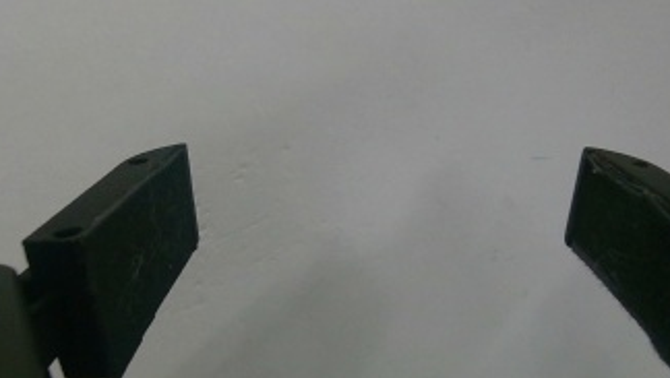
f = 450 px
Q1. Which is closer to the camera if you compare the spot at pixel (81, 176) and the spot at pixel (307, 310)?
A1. the spot at pixel (307, 310)

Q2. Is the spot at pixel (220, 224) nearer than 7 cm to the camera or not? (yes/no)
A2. no

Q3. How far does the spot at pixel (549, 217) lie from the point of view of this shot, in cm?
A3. 15.2 cm

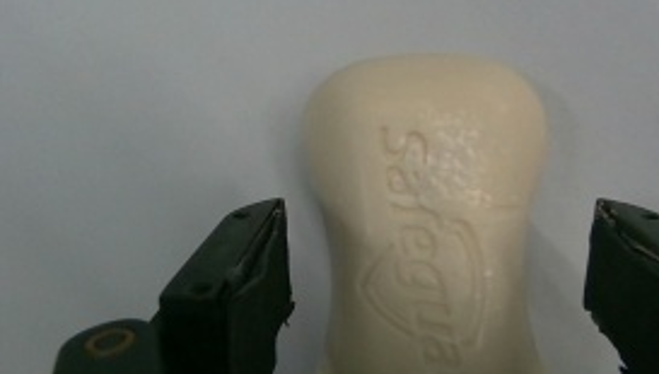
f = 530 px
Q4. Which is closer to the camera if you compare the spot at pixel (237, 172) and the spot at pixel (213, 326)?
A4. the spot at pixel (213, 326)

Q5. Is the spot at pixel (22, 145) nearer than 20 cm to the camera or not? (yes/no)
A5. yes

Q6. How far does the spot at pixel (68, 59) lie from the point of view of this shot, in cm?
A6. 14.1 cm

